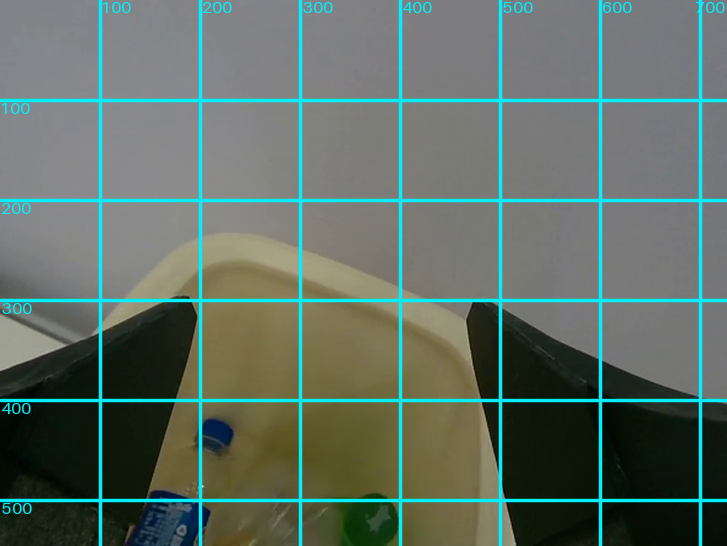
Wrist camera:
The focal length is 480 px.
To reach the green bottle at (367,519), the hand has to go right.
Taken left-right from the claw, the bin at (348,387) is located 0.3 inches right.
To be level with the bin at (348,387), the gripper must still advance 2.5 inches.
